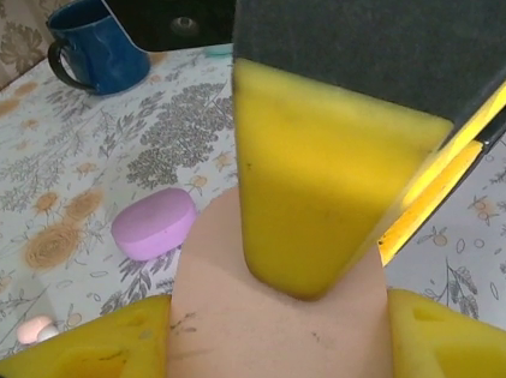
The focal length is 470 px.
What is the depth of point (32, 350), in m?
0.069
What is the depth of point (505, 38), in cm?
6.5
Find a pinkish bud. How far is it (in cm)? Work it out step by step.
Location: (36, 329)
Edges: (17, 336), (53, 324)
Span in pixels = sqrt((53 - 17)^2 + (336 - 324)^2) = 38 px
Real span: about 2.2 cm
Depth = focal length * real span / span in pixels = 470 * 2.2 / 38 = 27.2 cm
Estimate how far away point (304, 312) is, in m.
0.081
